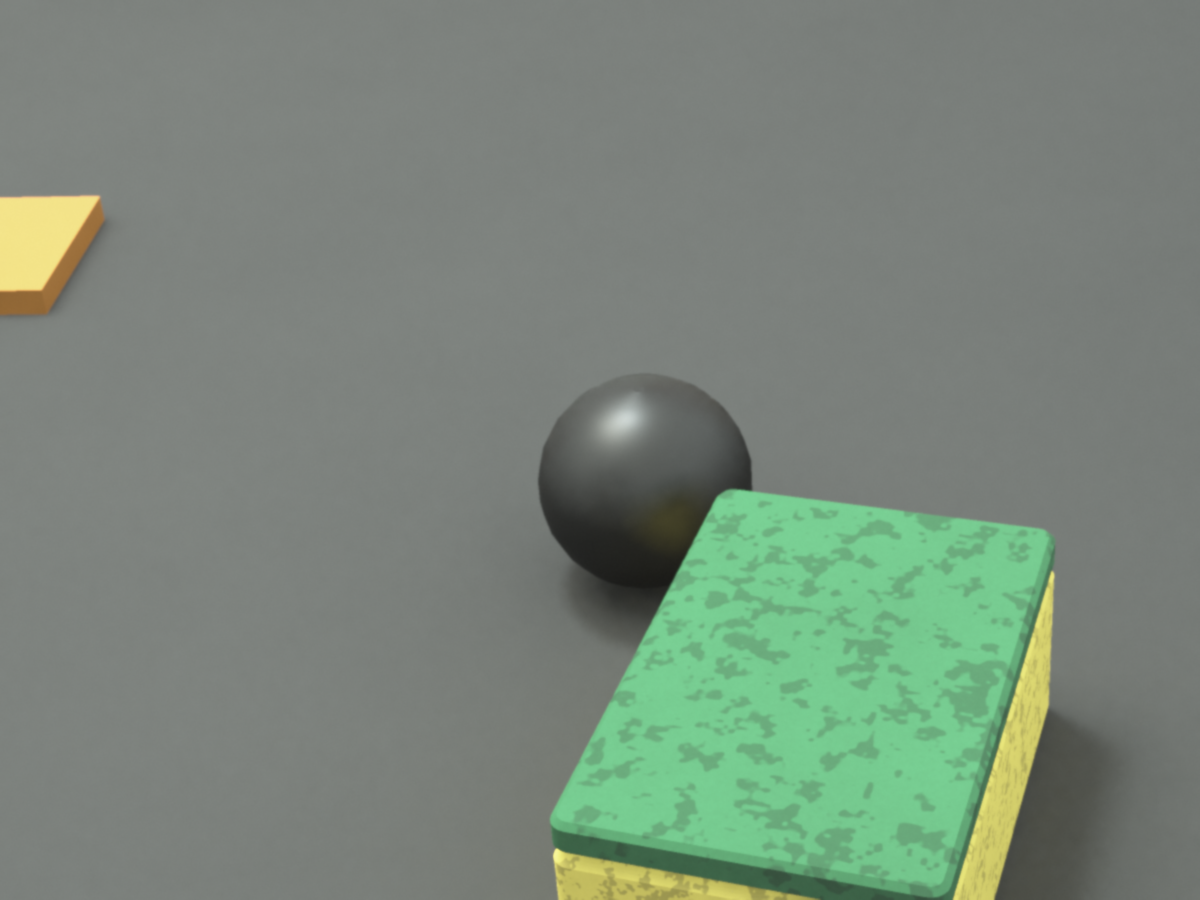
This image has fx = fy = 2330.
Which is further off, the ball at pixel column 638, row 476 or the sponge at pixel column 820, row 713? The ball
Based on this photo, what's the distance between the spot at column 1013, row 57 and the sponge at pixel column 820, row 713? 331 millimeters
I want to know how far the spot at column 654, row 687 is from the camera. 353 millimeters
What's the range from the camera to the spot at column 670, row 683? 353 millimeters
